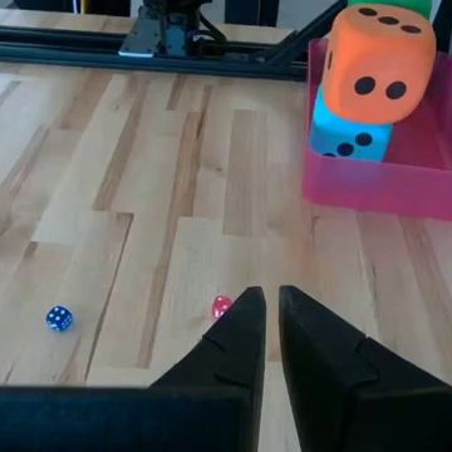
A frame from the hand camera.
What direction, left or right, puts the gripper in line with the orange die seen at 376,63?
right
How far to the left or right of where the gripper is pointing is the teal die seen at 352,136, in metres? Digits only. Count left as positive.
-0.101
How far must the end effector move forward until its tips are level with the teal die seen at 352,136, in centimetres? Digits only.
30.4
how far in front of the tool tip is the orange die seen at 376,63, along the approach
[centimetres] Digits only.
26.2
